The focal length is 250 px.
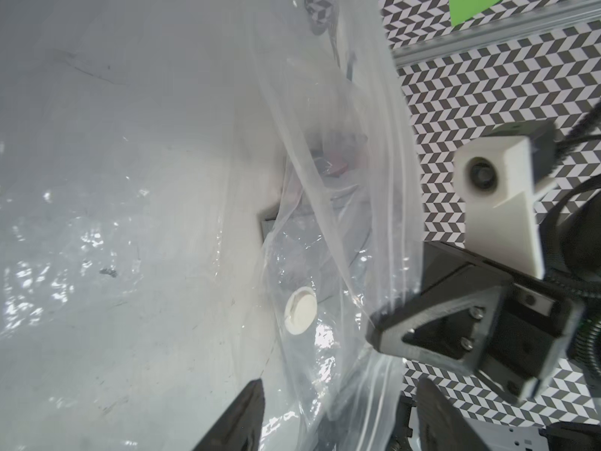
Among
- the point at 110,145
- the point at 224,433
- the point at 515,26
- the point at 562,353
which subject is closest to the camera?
the point at 224,433

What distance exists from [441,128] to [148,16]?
2.099 ft

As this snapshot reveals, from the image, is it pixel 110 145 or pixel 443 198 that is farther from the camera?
pixel 443 198

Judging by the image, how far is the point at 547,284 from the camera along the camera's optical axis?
0.138 meters

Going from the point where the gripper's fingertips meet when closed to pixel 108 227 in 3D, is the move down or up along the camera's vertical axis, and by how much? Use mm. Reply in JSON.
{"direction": "up", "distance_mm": 50}

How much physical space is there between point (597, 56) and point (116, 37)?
761 millimetres

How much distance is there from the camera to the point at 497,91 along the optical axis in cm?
54.9

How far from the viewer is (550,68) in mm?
493

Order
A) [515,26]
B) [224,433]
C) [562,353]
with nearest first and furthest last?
1. [224,433]
2. [562,353]
3. [515,26]

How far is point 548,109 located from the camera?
50.2 cm

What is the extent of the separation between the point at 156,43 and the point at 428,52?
63.2 cm

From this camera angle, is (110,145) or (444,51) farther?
(444,51)

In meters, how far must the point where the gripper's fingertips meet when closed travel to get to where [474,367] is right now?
0.131

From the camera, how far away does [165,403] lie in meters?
0.214

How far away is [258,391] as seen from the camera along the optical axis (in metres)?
0.088

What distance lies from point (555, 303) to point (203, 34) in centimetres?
32.6

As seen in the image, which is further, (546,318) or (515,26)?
(515,26)

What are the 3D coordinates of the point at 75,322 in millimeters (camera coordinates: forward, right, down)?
(161, -138, 56)

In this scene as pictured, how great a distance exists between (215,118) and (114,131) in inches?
3.74

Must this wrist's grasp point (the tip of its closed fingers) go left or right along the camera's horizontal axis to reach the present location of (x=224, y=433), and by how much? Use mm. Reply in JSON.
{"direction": "left", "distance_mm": 25}

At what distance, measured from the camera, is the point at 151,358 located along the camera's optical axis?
0.665 feet

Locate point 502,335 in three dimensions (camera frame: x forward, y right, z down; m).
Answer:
(0.152, 0.128, 0.065)

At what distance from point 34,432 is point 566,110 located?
0.833m

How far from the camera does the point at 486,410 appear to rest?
610mm

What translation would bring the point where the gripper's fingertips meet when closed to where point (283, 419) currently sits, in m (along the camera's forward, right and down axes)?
(0.276, -0.030, 0.218)

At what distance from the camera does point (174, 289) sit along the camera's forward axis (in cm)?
21.9

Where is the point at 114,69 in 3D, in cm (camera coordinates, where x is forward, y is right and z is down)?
(17.6, -12.4, -9.7)
